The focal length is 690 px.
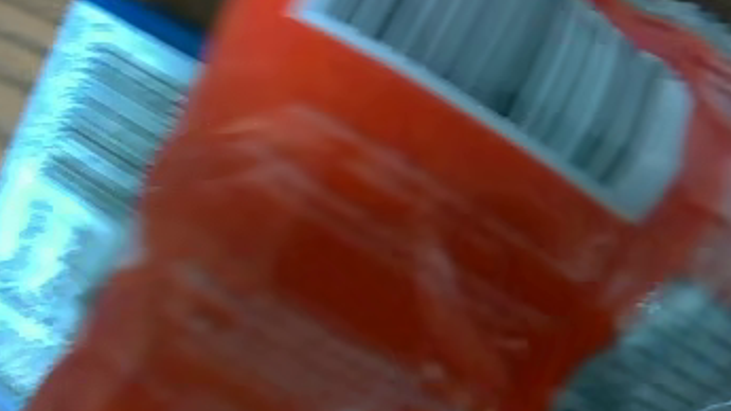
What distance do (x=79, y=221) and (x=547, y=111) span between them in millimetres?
75

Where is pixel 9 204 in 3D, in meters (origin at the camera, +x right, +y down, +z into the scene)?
(-0.061, 0.000, 0.110)

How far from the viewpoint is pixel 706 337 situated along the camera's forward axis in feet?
0.31

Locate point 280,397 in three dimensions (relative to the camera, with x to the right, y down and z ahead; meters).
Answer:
(-0.010, 0.022, 0.077)

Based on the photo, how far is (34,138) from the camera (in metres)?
0.11

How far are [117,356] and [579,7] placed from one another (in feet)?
0.21

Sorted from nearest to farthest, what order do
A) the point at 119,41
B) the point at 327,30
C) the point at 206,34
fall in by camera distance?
1. the point at 327,30
2. the point at 119,41
3. the point at 206,34

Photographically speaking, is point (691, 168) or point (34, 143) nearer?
point (691, 168)

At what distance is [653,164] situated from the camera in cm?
8.3

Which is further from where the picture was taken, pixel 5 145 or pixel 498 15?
pixel 5 145

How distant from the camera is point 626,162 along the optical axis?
8.1 centimetres

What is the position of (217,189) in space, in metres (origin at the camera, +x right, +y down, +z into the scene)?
(-0.016, -0.002, 0.074)

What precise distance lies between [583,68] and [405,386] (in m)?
0.04

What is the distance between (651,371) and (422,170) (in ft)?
0.14

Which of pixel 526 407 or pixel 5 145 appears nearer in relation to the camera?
pixel 526 407

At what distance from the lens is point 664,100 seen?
0.271ft

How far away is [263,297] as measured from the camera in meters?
0.07

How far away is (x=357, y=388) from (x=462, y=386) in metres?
0.01

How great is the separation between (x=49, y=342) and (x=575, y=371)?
83mm

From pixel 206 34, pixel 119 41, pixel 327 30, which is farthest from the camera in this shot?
pixel 206 34

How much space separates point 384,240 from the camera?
7.5 centimetres

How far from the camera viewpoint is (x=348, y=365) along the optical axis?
77mm

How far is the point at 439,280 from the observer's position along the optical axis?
0.08m
